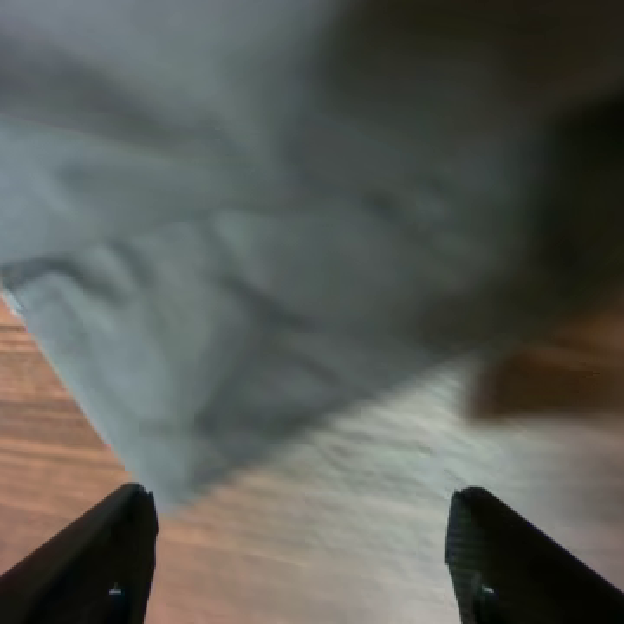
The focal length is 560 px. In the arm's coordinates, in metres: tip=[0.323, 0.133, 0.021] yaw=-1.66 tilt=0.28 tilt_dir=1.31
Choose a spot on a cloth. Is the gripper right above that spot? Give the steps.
Cloth: at (292, 196)
Spot straight below the gripper: (337, 425)
Offset right in the picture: about -0.010 m
Offset up in the picture: about 0.047 m
Picture right, in the arm's axes = (cos(yaw), sin(yaw)) = (cos(-1.66), sin(-1.66)) = (-0.089, -0.996)
Picture up, in the arm's axes = (-sin(yaw), cos(yaw)) = (0.996, -0.089)
Move = offset right * picture right + offset up * picture up = -0.010 * (-0.089, -0.996) + 0.047 * (0.996, -0.089) = (0.048, 0.006) m
New position = tip + move = (0.323, 0.133) + (0.048, 0.006) = (0.371, 0.139) m
Length of the move = sqrt(0.048^2 + 0.006^2) = 0.048 m
Lined up (within 0.02 m)? 0.048 >= 0.02, so no
